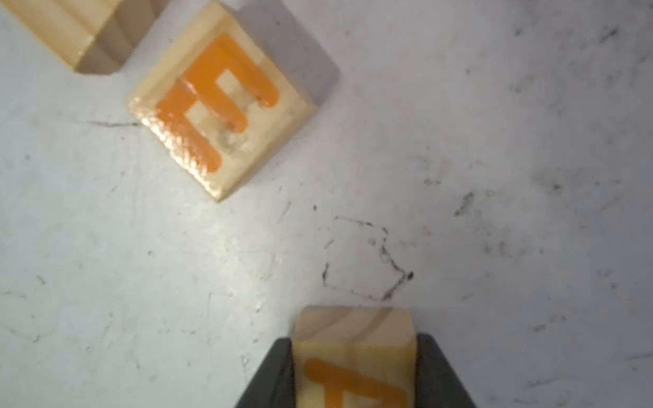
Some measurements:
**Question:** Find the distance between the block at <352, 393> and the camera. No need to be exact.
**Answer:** 9 cm.

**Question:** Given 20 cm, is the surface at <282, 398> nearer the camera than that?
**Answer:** Yep.

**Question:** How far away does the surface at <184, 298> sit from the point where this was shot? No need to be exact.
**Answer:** 11 cm.

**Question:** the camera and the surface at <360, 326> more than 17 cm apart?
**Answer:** Nope.

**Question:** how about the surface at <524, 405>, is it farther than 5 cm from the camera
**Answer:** Yep.

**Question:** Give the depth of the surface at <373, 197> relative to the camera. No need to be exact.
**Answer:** 9 cm.

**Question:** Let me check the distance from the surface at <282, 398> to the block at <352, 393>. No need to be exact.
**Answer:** 2 cm.

